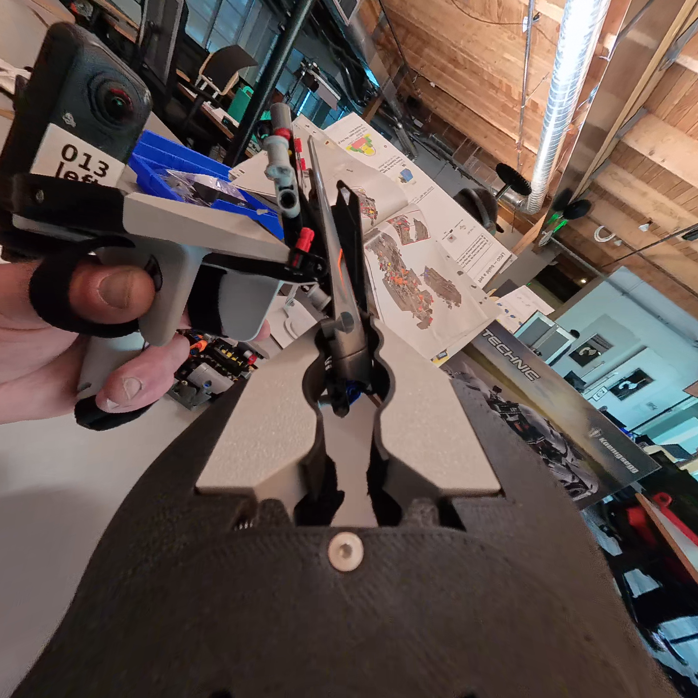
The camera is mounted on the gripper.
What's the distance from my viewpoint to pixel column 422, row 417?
Somewhere near 80 mm.
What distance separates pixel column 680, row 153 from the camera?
I'd say 3136 mm.
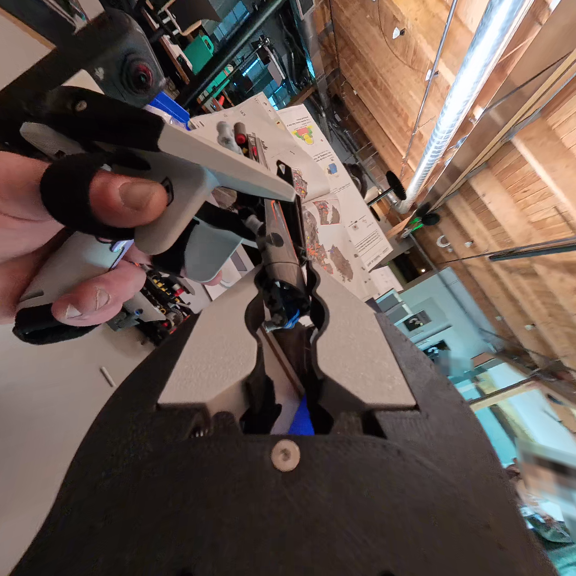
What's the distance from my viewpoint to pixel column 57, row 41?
Somewhere near 494 mm.
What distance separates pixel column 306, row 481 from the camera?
I'd say 46 mm.
